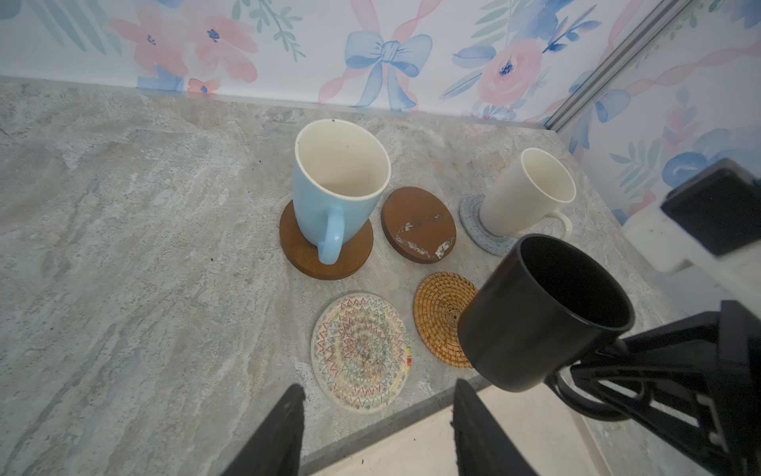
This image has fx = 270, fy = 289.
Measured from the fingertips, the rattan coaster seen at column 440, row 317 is 234 mm away.
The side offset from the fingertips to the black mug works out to 110 mm to the right.
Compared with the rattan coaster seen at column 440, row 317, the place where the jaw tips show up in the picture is lower.
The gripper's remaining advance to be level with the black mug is 71 mm.
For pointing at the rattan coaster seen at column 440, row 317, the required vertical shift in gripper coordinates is down.
